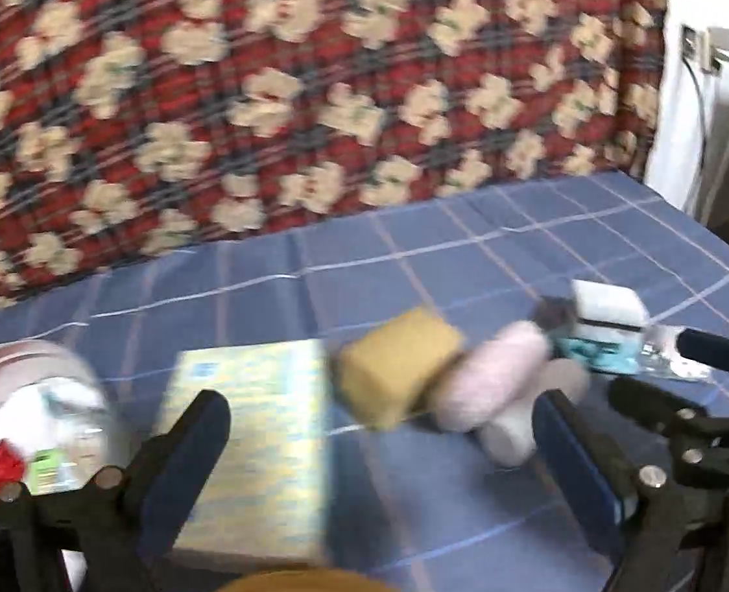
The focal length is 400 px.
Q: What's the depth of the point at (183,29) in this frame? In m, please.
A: Roughly 0.283 m.
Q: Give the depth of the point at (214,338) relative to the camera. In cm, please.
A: Roughly 32.2 cm.
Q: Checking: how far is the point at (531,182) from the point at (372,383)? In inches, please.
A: Roughly 17.5 in.
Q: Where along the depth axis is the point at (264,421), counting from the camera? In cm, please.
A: Roughly 18.7 cm.
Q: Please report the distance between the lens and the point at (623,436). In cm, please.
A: Roughly 21.0 cm.
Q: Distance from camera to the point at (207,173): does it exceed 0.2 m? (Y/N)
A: Y.
